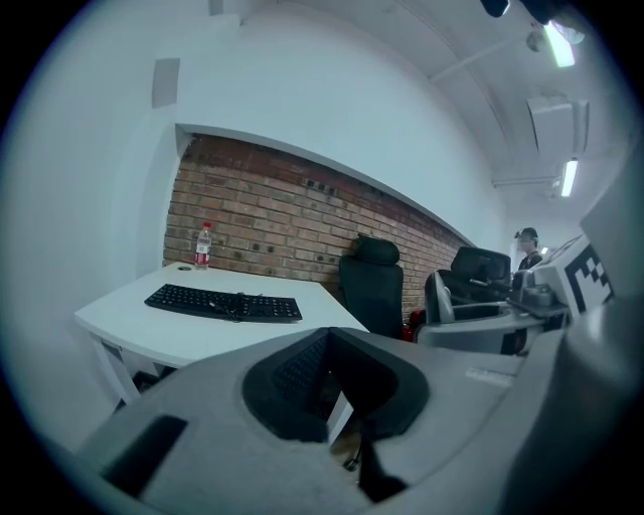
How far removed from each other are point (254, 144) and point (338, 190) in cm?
54.9

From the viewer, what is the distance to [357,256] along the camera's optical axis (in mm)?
854

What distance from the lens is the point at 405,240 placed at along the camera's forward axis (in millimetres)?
1150

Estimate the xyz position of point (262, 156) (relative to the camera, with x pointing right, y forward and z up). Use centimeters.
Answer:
(-33.6, 69.4, 53.6)

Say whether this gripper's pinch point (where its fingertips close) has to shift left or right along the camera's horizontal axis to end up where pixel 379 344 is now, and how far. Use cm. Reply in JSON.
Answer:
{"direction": "right", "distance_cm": 2.3}

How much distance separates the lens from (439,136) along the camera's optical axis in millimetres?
985

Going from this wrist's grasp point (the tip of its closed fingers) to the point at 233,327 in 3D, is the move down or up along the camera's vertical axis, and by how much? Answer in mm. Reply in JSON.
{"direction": "down", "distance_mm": 122}

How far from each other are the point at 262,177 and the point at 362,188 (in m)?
0.622

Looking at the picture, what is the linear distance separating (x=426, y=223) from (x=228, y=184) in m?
1.530

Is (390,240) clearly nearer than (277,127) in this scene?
No

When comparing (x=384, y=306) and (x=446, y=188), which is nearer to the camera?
(x=384, y=306)

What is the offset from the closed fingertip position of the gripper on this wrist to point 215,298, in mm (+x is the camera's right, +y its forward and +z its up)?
(-329, 273, -70)

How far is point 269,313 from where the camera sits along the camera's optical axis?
0.393 m

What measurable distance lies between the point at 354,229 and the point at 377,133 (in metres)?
0.634

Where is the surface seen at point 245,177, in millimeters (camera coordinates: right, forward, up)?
(-414, 683, 409)

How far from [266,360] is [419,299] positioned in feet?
5.432

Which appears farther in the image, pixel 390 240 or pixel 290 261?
pixel 390 240

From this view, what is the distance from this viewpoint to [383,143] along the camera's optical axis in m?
0.781

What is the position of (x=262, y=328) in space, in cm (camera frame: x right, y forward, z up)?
(-16.1, 35.3, -18.5)

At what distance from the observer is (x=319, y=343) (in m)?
0.094

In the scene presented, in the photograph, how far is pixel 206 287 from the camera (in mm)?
473

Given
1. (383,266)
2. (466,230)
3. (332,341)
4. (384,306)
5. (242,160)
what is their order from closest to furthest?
(332,341)
(242,160)
(384,306)
(383,266)
(466,230)

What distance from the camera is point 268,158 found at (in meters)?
0.707

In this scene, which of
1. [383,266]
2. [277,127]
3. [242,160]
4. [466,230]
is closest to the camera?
[277,127]

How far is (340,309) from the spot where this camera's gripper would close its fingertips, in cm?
50.9

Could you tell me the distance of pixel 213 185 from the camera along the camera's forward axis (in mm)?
631

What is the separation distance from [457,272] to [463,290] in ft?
0.370
